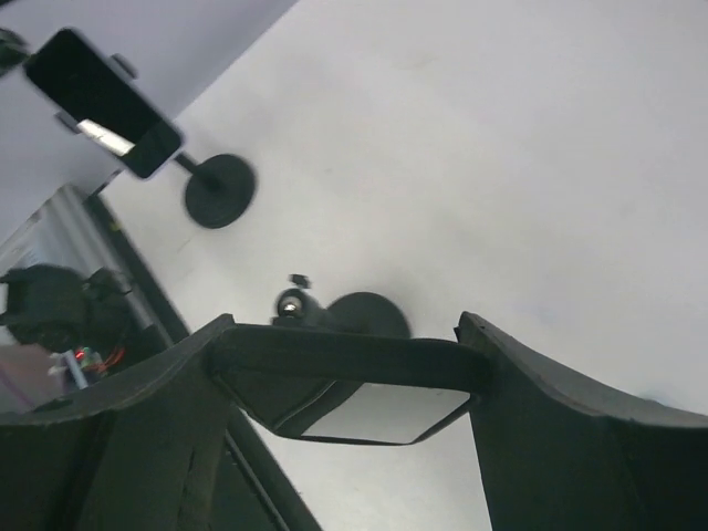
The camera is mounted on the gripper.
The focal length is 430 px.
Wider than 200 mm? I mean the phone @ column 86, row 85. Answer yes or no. no
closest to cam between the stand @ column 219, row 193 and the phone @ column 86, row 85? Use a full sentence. Between the stand @ column 219, row 193 and the phone @ column 86, row 85, the one more in the foreground is the phone.
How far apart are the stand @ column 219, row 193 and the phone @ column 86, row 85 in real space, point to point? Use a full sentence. Measured in 3D, the distance from the stand @ column 219, row 193 to the phone @ column 86, row 85 is 0.200 m.
